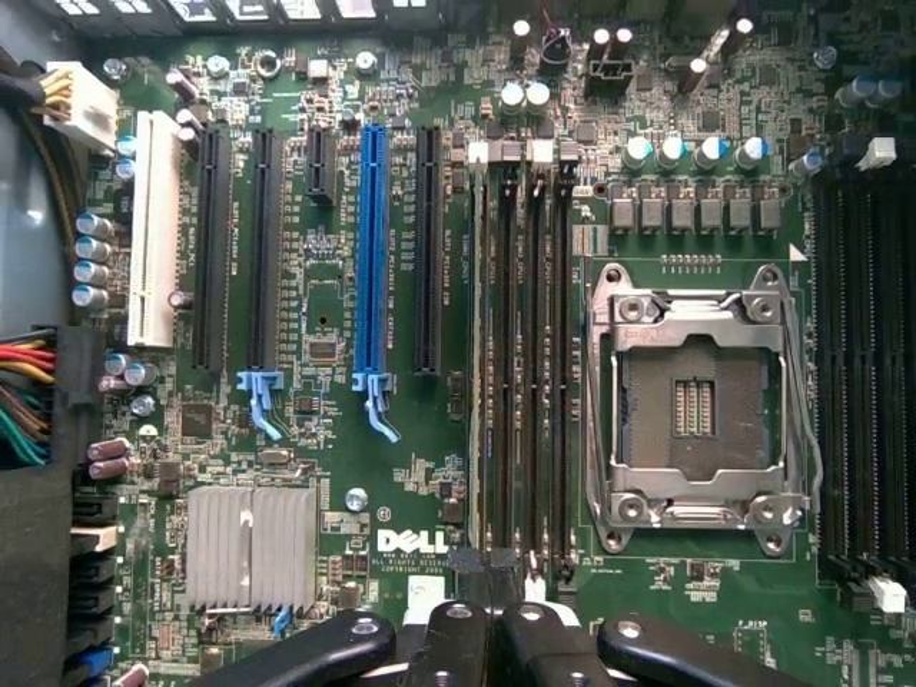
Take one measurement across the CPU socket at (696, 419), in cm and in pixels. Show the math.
Actual span ≈ 8.4 cm
Endpoints: (696, 528), (698, 290)
Span in pixels = √((698 - 696)² + (528 - 290)²) = 238 px
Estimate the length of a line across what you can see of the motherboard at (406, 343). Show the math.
Actual span ≈ 26.5 cm
Endpoints: (109, 344), (823, 342)
Span in pixels = √((823 - 109)² + (344 - 342)²) = 714 px
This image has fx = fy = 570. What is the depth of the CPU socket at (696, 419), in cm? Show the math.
Depth = focal length · actual span / span in pixels = 570 · 8.4 / 238 = 20.1 cm
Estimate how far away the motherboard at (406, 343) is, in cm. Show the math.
Depth = focal length · actual span / span in pixels = 570 · 26.5 / 714 = 21.2 cm
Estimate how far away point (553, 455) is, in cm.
20.3
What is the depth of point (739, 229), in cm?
20.2
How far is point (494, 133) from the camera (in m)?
0.212
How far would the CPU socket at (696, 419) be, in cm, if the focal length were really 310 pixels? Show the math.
Depth = focal length · actual span / span in pixels = 310 · 8.4 / 238 = 10.9 cm
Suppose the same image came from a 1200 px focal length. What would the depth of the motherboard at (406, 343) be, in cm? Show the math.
Depth = focal length · actual span / span in pixels = 1200 · 26.5 / 714 = 44.5 cm
